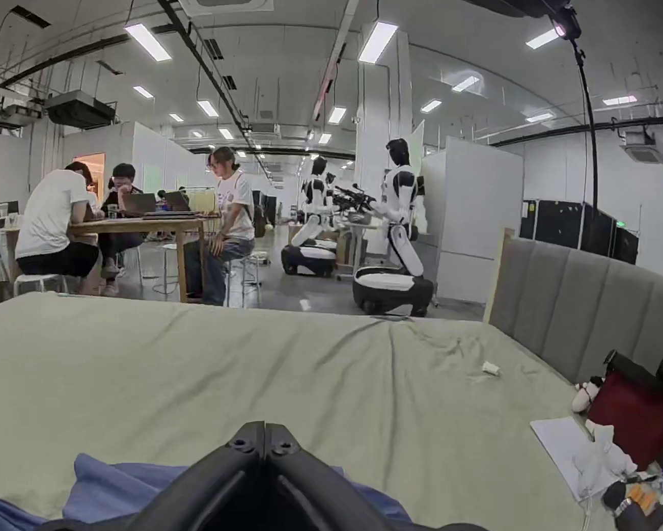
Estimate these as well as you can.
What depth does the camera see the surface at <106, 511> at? 17 centimetres
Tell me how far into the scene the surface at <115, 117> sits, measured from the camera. 522 centimetres
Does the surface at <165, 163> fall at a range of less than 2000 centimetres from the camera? yep
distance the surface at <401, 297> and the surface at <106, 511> 240 centimetres
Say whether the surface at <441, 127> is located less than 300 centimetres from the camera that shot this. nope
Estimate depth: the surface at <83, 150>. 506 centimetres
